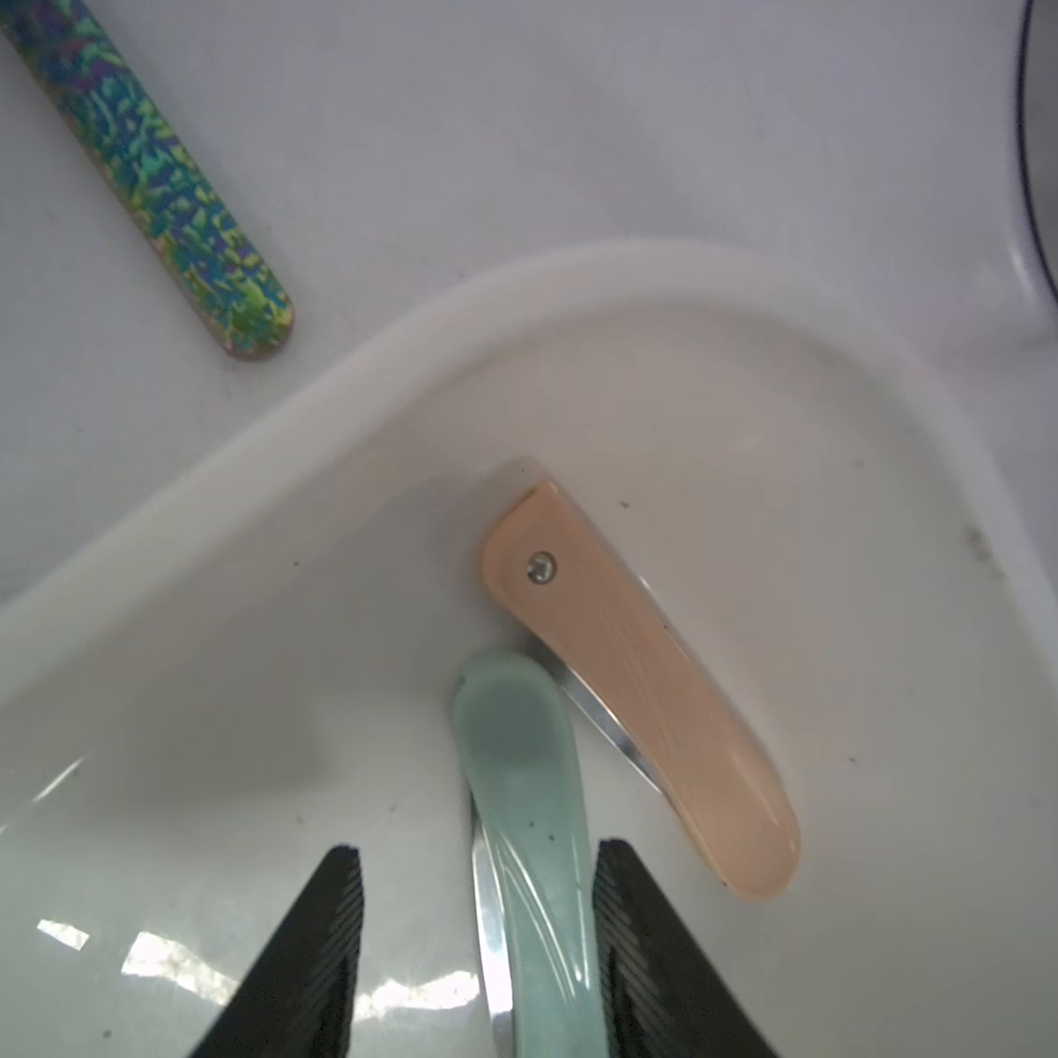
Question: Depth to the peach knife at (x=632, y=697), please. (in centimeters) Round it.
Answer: It's roughly 12 centimeters from the lens.

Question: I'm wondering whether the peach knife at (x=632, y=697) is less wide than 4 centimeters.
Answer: yep

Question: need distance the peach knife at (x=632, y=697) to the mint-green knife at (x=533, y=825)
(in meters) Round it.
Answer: Estimated: 0.03 meters.

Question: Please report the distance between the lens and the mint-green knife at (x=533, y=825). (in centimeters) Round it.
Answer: About 11 centimeters from the camera.

